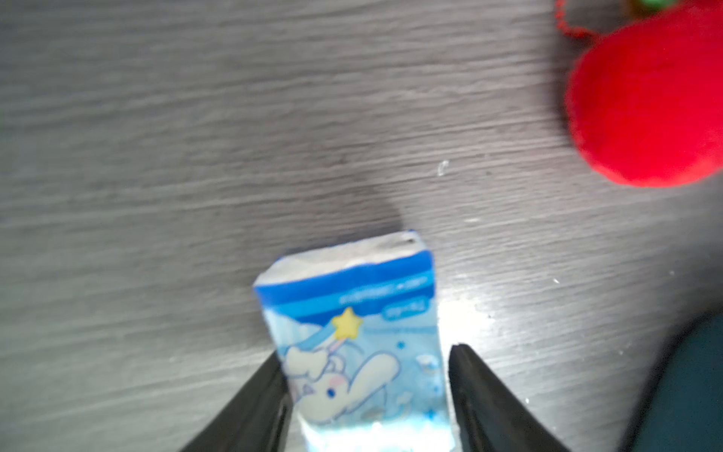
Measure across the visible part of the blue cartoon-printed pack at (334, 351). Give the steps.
Actual size ≈ 4.8 cm
Edge pixels: (279, 358), (438, 339)
Size in the image = sqrt((438 - 279)^2 + (358 - 339)^2) = 160 px
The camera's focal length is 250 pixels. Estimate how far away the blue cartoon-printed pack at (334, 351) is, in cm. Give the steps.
Distance = focal length * actual size / size in the image = 250 * 4.8 / 160 = 7.5 cm
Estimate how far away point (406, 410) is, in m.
0.079
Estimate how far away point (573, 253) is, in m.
0.112
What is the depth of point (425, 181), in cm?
9.5
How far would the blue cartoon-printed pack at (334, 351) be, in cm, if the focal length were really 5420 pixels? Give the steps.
Distance = focal length * actual size / size in the image = 5420 * 4.8 / 160 = 162.6 cm
